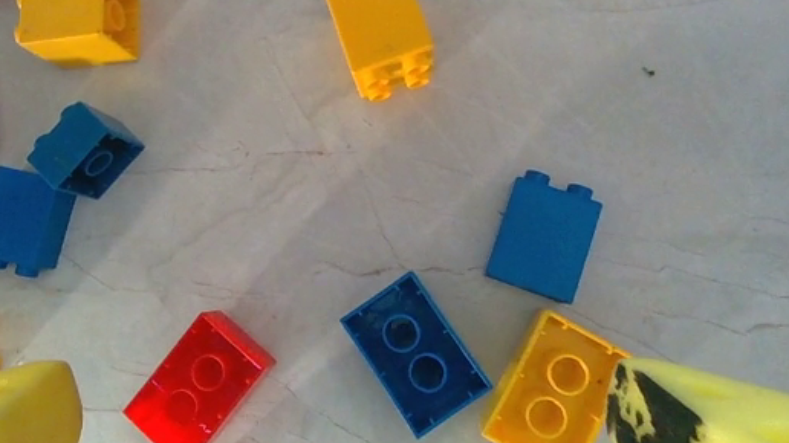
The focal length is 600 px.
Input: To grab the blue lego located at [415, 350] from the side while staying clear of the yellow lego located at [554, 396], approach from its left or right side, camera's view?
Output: left
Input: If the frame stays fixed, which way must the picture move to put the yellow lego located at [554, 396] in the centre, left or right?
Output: left
